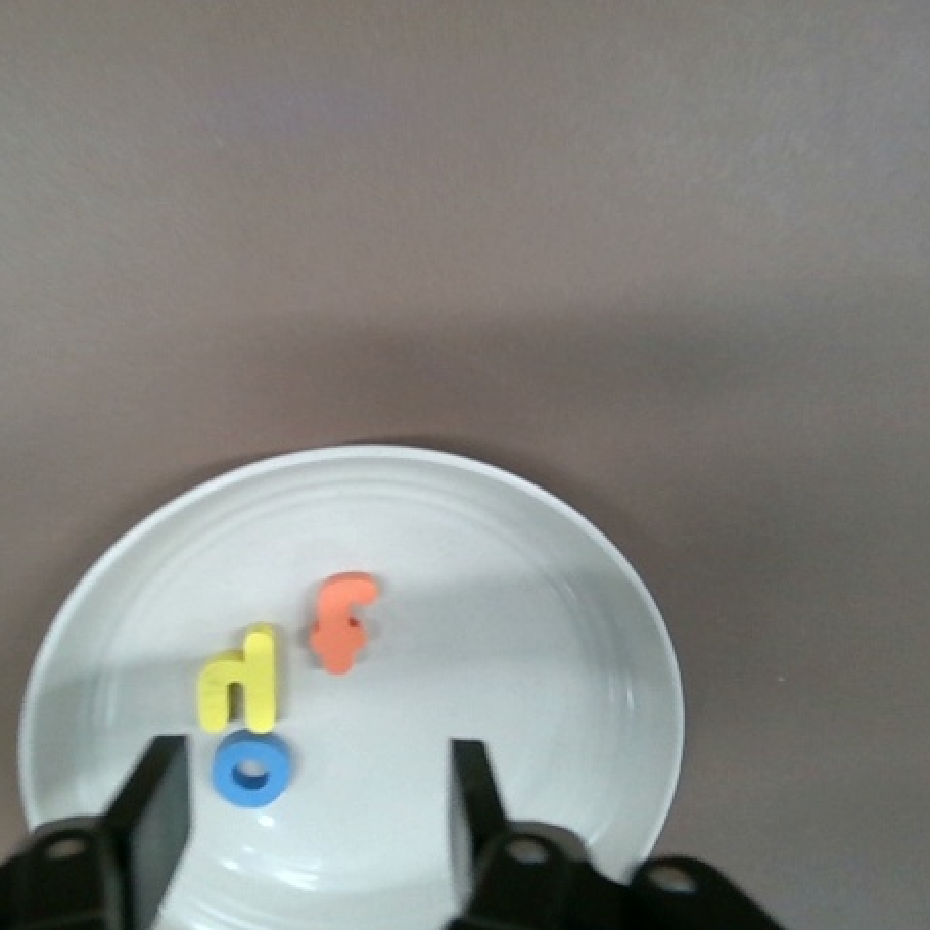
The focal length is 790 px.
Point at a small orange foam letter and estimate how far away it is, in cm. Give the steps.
Location: (336, 634)
Endpoints: (329, 670), (353, 573)
Apparent span = sqrt((353 - 329)^2 + (670 - 573)^2) = 100 px
Real span ≈ 3.2 cm
Distance = focal length * real span / apparent span = 790 * 3.2 / 100 = 25.3 cm
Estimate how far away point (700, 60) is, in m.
0.216
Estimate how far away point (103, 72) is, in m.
0.206
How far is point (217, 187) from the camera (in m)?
0.216
